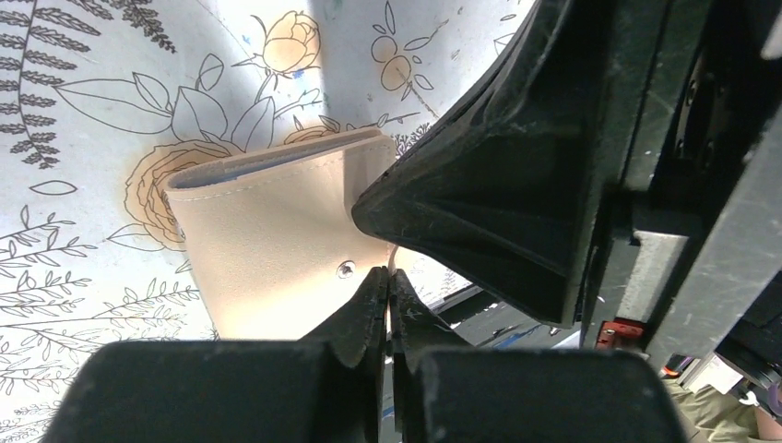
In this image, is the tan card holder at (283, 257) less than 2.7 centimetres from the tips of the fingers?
No

